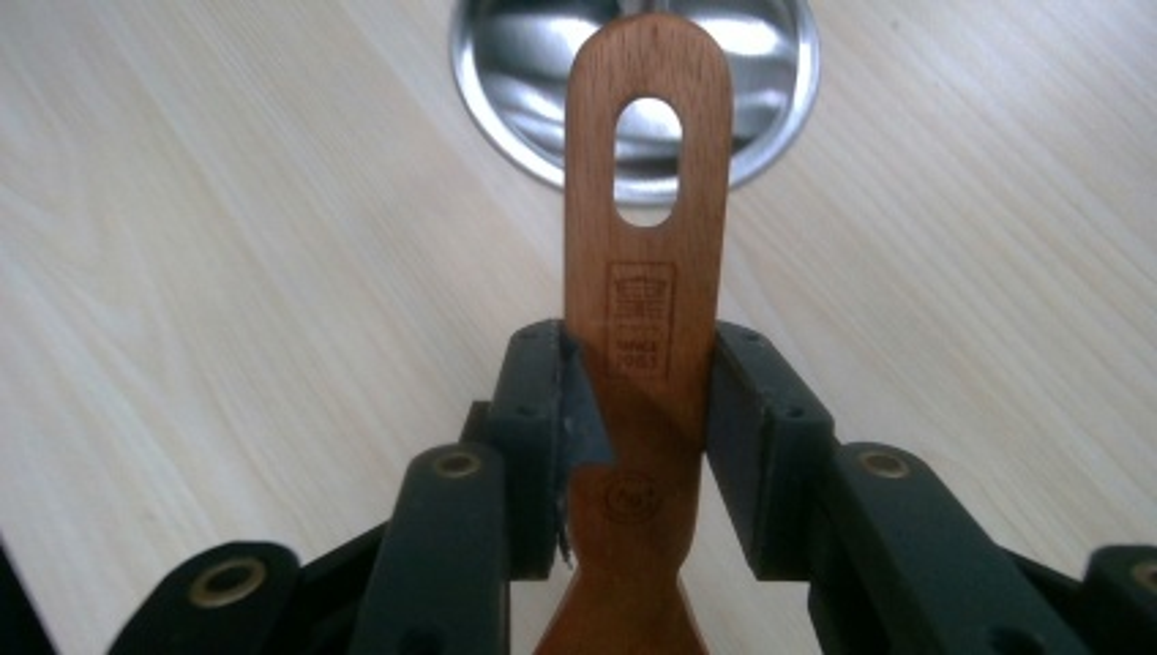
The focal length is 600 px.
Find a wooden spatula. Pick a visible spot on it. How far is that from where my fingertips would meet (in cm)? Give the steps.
Where the fingertips would meet: at (624, 361), depth ≈ 11.2 cm
Wooden spatula: at (639, 268), depth ≈ 8.7 cm
Ahead = object depth - fingertip depth = 8.7 - 11.2 = -2.5 cm
Right of the fingertips ≈ 0.0 cm
Down from the fingertips ≈ -1.5 cm
Distance = √(ahead² + right² + down²) = √((-2.5)² + 0.0² + (-1.5)²) = 2.9 cm
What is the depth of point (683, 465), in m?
0.094
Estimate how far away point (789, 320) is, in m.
0.214
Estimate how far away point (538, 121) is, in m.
0.228
